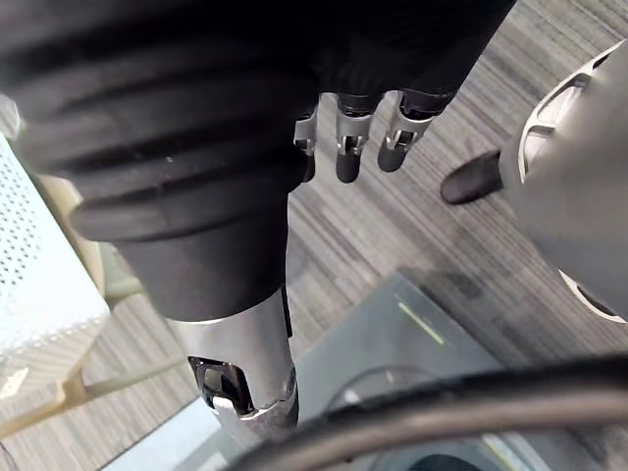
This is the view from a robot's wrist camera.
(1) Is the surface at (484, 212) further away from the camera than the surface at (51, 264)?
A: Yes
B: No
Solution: A
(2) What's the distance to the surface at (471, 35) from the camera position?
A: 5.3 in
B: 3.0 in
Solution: B
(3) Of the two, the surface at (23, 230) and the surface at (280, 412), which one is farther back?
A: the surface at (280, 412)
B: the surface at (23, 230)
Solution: B
